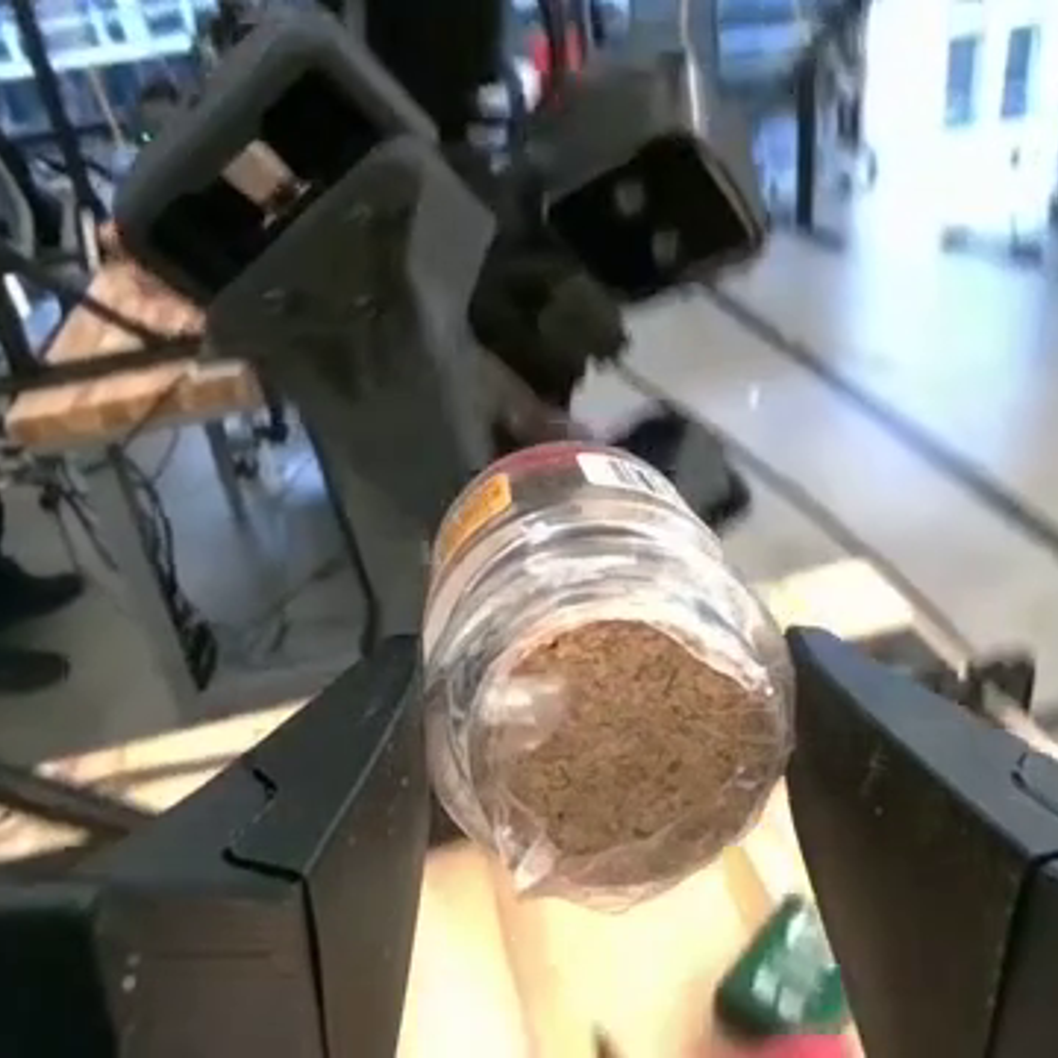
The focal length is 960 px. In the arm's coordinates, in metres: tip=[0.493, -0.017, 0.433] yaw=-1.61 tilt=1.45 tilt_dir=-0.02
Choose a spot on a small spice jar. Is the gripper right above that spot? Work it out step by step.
Small spice jar: pixel (603, 642)
Spot straight below the gripper: (622, 685)
Error right in the picture ≈ -0.002 m
Error up in the picture ≈ -0.010 m (measured parallel to the ground, though from here the point appears above the landing spot)
Picture right, in the arm's axes = (cos(yaw), sin(yaw)) = (cos(-1.61), sin(-1.61)) = (-0.039, -0.999)
Picture up, in the arm's axes = (-sin(yaw), cos(yaw)) = (0.999, -0.039)
Move = error right * picture right + error up * picture up = -0.002 * (-0.039, -0.999) + (-0.010) * (0.999, -0.039) = (-0.010, 0.002) m
Target = tip + move = (0.493, -0.017) + (-0.010, 0.002) = (0.483, -0.015) m
Length of the move = sqrt((-0.010)^2 + 0.002^2) = 0.010 m
Lined up (within 0.02 m)? 0.010 < 0.02, so yes
